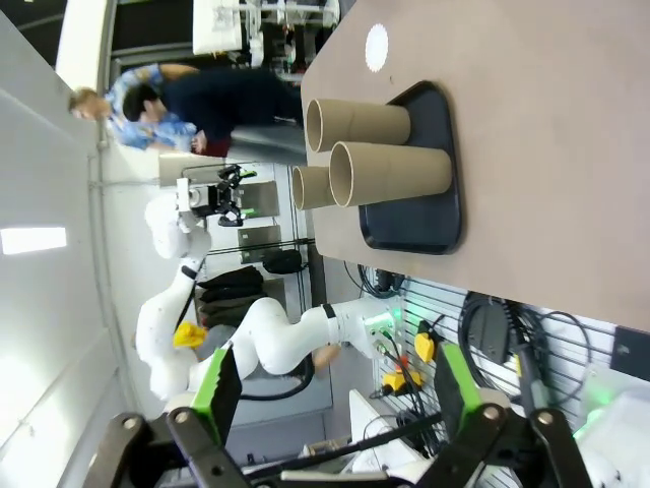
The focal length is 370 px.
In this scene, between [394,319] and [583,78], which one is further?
[394,319]

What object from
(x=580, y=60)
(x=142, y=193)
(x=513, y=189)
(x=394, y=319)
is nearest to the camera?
(x=580, y=60)

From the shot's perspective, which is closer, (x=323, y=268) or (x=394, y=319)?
(x=394, y=319)

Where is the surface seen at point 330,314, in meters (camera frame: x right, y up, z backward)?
(0.013, -0.164, -1.002)

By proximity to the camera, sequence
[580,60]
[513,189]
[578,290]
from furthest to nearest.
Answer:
[513,189], [578,290], [580,60]

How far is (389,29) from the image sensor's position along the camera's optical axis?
0.576 meters

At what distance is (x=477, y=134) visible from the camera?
428mm

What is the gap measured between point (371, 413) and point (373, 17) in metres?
1.106

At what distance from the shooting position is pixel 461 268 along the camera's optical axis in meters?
0.500

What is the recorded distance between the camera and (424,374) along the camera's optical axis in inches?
35.15

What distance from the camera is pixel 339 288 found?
3.571 meters

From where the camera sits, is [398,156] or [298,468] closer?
[398,156]

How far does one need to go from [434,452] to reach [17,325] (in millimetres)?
2465

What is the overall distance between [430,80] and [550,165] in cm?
25.4

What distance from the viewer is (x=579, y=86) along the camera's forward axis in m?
0.269

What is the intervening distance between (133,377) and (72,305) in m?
1.489

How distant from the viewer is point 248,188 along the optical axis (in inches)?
163.69

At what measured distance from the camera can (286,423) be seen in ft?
14.936

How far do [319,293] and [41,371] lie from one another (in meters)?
3.076

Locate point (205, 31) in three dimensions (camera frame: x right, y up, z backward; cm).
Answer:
(-101.2, 188.1, -259.2)

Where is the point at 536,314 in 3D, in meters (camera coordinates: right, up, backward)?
(0.343, -0.097, -0.528)

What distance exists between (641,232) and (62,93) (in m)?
3.900

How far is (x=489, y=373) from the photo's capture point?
661mm
